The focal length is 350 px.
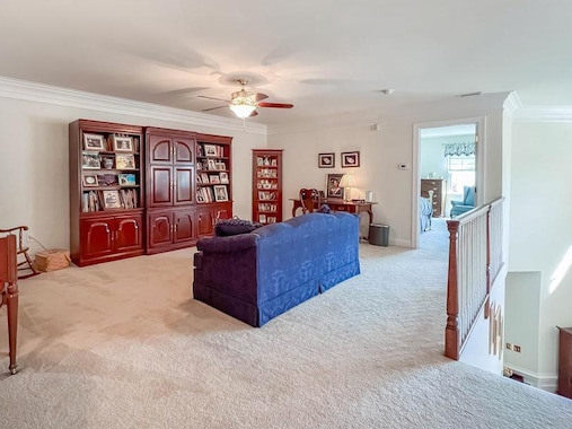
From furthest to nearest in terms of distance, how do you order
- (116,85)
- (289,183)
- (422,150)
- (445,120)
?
(422,150), (289,183), (445,120), (116,85)

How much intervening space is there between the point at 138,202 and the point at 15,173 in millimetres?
1665

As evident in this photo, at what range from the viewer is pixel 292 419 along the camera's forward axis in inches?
73.4

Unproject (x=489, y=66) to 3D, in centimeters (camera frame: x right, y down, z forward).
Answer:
(225, -166, 413)

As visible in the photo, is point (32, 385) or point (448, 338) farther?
point (448, 338)

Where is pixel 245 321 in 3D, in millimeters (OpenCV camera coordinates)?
(-362, 931, 3041)

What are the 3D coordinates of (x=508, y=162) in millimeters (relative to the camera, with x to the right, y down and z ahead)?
(3621, -858, 6077)

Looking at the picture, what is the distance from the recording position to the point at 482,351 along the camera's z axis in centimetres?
351

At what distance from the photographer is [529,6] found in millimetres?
2715

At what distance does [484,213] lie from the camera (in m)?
3.80

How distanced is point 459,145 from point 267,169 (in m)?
6.56

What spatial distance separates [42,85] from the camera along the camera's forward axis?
454cm

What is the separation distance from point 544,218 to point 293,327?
585 cm

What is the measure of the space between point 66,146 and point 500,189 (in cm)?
651

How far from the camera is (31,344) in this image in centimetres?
250

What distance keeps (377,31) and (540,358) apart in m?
6.83

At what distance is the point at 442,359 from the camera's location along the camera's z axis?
8.35 feet

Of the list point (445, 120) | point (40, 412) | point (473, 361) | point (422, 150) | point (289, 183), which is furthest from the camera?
point (422, 150)

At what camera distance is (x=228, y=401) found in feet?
6.50

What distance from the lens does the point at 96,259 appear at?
486 cm

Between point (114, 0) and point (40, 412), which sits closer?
point (40, 412)

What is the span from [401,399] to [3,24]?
13.3ft
